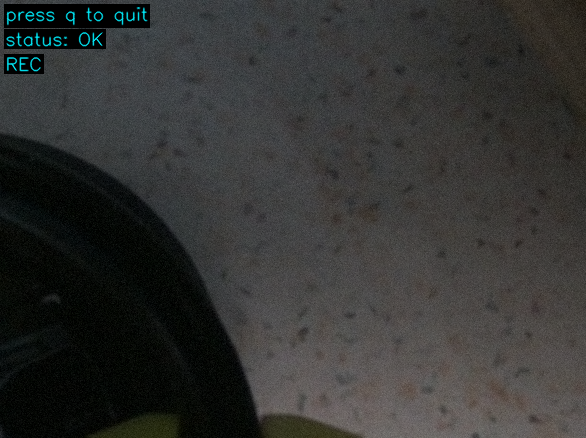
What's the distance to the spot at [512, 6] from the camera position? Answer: around 0.121 meters
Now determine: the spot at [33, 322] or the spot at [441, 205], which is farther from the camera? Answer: the spot at [441, 205]
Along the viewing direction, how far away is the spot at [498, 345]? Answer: around 0.170 meters
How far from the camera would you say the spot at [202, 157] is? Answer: around 0.155 meters
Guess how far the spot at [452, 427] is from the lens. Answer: around 0.167 meters
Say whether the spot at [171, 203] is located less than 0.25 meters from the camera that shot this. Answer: yes
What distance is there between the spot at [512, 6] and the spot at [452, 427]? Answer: around 0.091 meters
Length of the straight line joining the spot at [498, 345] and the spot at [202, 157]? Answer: around 0.076 meters
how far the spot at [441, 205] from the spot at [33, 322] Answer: around 0.097 meters
